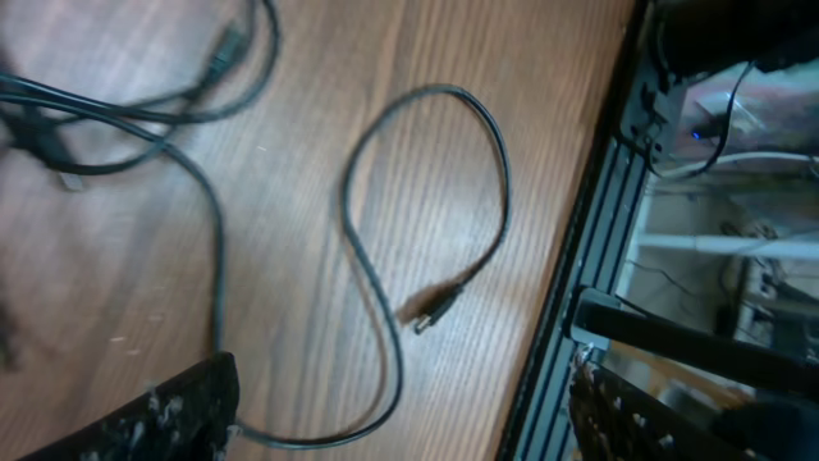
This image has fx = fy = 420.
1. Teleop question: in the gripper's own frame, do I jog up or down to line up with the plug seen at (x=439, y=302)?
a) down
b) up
a
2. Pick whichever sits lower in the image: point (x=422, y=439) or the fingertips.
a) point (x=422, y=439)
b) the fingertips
a
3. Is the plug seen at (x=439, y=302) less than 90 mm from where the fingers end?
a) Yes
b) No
b
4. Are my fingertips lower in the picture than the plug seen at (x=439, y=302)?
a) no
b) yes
b
